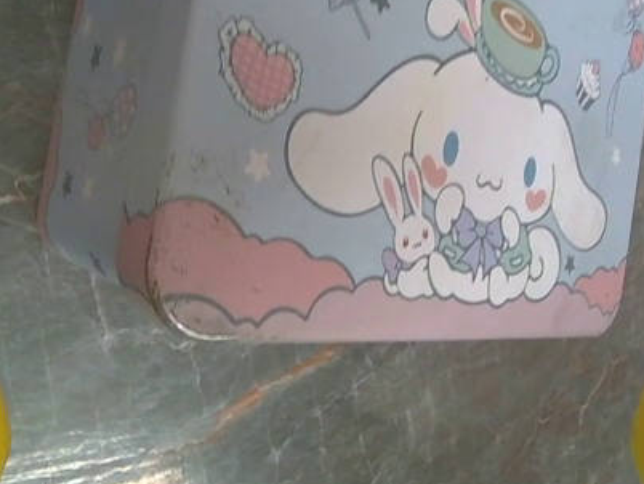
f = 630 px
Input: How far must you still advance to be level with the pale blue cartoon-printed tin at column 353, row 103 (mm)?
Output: 55 mm
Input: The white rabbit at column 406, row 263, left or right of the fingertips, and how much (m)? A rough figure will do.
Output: right by 0.02 m
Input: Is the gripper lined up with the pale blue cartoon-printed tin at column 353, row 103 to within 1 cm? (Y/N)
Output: N
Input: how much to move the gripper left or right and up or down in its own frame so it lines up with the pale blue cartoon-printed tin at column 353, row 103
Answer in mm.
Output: right by 7 mm and up by 29 mm
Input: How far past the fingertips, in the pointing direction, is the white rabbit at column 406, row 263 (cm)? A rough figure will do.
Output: 5 cm
